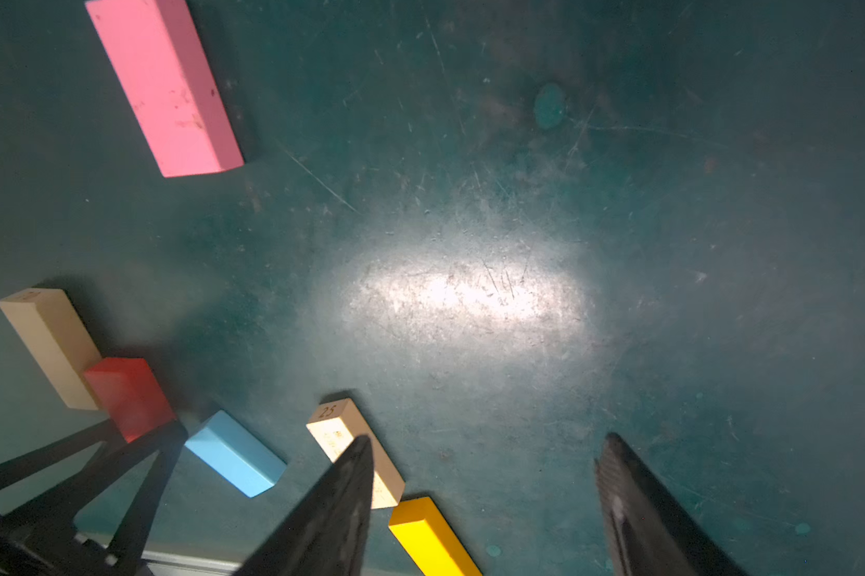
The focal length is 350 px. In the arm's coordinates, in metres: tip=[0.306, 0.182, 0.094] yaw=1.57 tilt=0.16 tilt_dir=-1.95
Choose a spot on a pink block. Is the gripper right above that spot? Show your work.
Pink block: pixel (142, 21)
Spot straight below the gripper: (502, 298)
Error right in the image ≈ -0.133 m
Error up in the image ≈ 0.109 m
Image right, in the arm's axes = (cos(yaw), sin(yaw)) = (cos(1.57), sin(1.57)) = (0.001, 1.000)
Image up, in the arm's axes = (-sin(yaw), cos(yaw)) = (-1.000, 0.001)
Move = error right * image right + error up * image up = -0.133 * (0.001, 1.000) + 0.109 * (-1.000, 0.001) = (-0.109, -0.133) m
New position = tip + move = (0.306, 0.182) + (-0.109, -0.133) = (0.197, 0.049) m
Distance to move = sqrt((-0.109)^2 + (-0.133)^2) = 0.172 m
Lined up (within 0.02 m)? 0.172 >= 0.02, so no
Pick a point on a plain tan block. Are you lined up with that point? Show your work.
Plain tan block: pixel (69, 341)
Spot straight below the gripper: (502, 298)
Error right in the image ≈ -0.255 m
Error up in the image ≈ -0.040 m
Image right, in the arm's axes = (cos(yaw), sin(yaw)) = (cos(1.57), sin(1.57)) = (0.001, 1.000)
Image up, in the arm's axes = (-sin(yaw), cos(yaw)) = (-1.000, 0.001)
Move = error right * image right + error up * image up = -0.255 * (0.001, 1.000) + (-0.040) * (-1.000, 0.001) = (0.040, -0.255) m
New position = tip + move = (0.306, 0.182) + (0.040, -0.255) = (0.346, -0.073) m
Distance to move = sqrt(0.040^2 + (-0.255)^2) = 0.258 m
Lined up (within 0.02 m)? 0.258 >= 0.02, so no
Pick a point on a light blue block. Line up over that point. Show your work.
Light blue block: pixel (221, 443)
Spot straight below the gripper: (502, 298)
Error right in the image ≈ -0.176 m
Error up in the image ≈ -0.107 m
Image right, in the arm's axes = (cos(yaw), sin(yaw)) = (cos(1.57), sin(1.57)) = (0.001, 1.000)
Image up, in the arm's axes = (-sin(yaw), cos(yaw)) = (-1.000, 0.001)
Move = error right * image right + error up * image up = -0.176 * (0.001, 1.000) + (-0.107) * (-1.000, 0.001) = (0.107, -0.176) m
New position = tip + move = (0.306, 0.182) + (0.107, -0.176) = (0.413, 0.006) m
Distance to move = sqrt(0.107^2 + (-0.176)^2) = 0.206 m
Already lined up (within 0.02 m)? 0.206 >= 0.02, so no
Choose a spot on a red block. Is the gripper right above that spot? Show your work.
Red block: pixel (121, 378)
Spot straight below the gripper: (502, 298)
Error right in the image ≈ -0.226 m
Error up in the image ≈ -0.060 m
Image right, in the arm's axes = (cos(yaw), sin(yaw)) = (cos(1.57), sin(1.57)) = (0.001, 1.000)
Image up, in the arm's axes = (-sin(yaw), cos(yaw)) = (-1.000, 0.001)
Move = error right * image right + error up * image up = -0.226 * (0.001, 1.000) + (-0.060) * (-1.000, 0.001) = (0.060, -0.226) m
New position = tip + move = (0.306, 0.182) + (0.060, -0.226) = (0.366, -0.044) m
Distance to move = sqrt(0.060^2 + (-0.226)^2) = 0.234 m
Lined up (within 0.02 m)? 0.234 >= 0.02, so no
